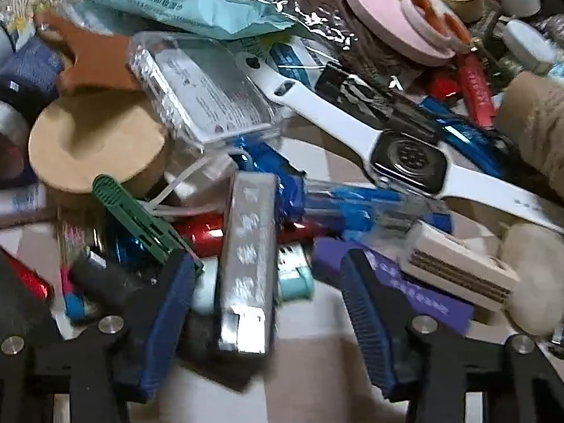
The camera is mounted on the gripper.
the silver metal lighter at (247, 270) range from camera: 11.8 centimeters
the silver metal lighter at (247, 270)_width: 2.0 centimeters
